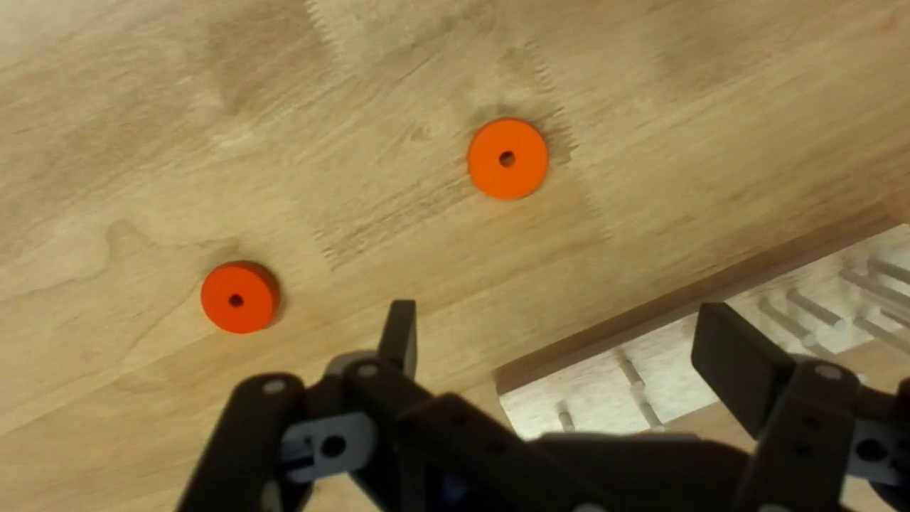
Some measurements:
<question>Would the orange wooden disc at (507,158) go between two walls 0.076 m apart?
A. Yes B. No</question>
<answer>A</answer>
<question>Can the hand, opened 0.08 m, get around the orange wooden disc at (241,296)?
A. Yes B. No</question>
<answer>A</answer>
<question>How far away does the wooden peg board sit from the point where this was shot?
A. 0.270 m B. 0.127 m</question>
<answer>A</answer>
